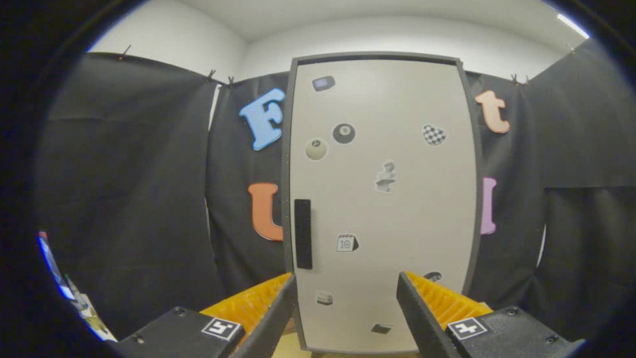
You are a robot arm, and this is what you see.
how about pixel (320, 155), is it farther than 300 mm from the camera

yep

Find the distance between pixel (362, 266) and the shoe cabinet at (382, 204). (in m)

0.149

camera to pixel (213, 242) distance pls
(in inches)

39.3

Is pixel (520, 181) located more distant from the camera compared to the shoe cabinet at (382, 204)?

yep

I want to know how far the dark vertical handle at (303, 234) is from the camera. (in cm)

39.6

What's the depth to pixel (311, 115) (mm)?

416

